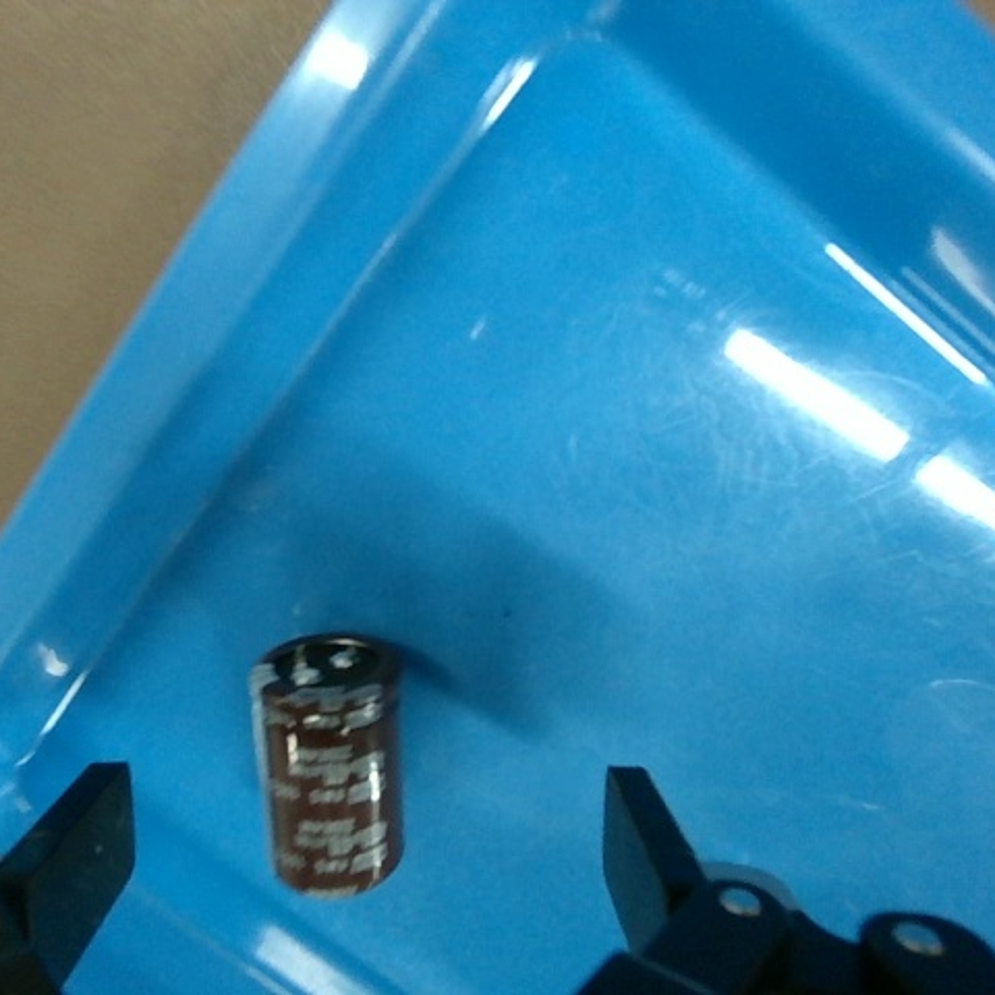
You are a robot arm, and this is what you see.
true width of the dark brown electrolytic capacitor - 2.7 centimetres.
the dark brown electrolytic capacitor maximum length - 5.1 centimetres.
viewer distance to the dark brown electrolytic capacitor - 14.9 centimetres.
